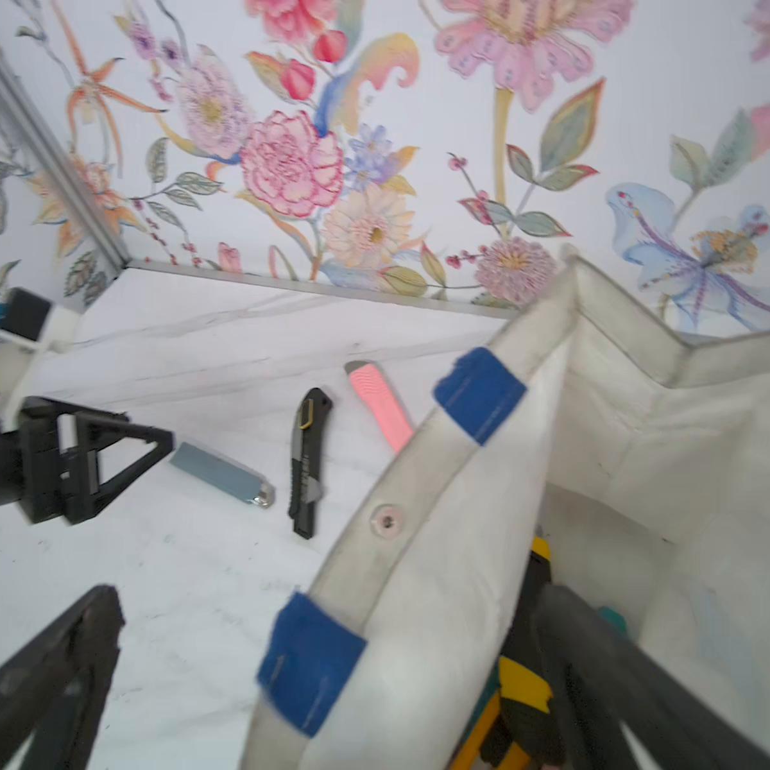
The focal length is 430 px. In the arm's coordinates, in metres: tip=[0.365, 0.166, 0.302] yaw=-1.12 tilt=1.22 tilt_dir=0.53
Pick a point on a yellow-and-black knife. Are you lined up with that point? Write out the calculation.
Yellow-and-black knife: at (524, 687)
Where the gripper would land if lowered straight down: (392, 700)
Gap right in the picture ≈ 0.069 m
Gap up in the picture ≈ 0.019 m
Picture right, in the arm's axes = (cos(yaw), sin(yaw)) = (cos(-1.12), sin(-1.12)) = (0.436, -0.900)
Picture up, in the arm's axes = (-sin(yaw), cos(yaw)) = (0.900, 0.436)
Move = gap right × picture right + gap up × picture up = 0.069 × (0.436, -0.900) + 0.019 × (0.900, 0.436) = (0.047, -0.054) m
Target = tip + move = (0.365, 0.166) + (0.047, -0.054) = (0.412, 0.112) m
Length of the move = √(0.047² + (-0.054)²) = 0.072 m
Lined up (within 0.02 m)? 0.072 ≥ 0.02, so no
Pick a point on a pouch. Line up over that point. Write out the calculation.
Pouch: at (691, 426)
Where the gripper would land if lowered straight down: (392, 700)
Gap right in the picture ≈ 0.167 m
Gap up in the picture ≈ 0.106 m
Picture right, in the arm's axes = (cos(yaw), sin(yaw)) = (cos(-1.12), sin(-1.12)) = (0.436, -0.900)
Picture up, in the arm's axes = (-sin(yaw), cos(yaw)) = (0.900, 0.436)
Move = gap right × picture right + gap up × picture up = 0.167 × (0.436, -0.900) + 0.106 × (0.900, 0.436) = (0.168, -0.104) m
Target = tip + move = (0.365, 0.166) + (0.168, -0.104) = (0.533, 0.062) m
Length of the move = √(0.168² + (-0.104)²) = 0.198 m
Lined up before moving (within 0.02 m)? 0.198 ≥ 0.02, so no
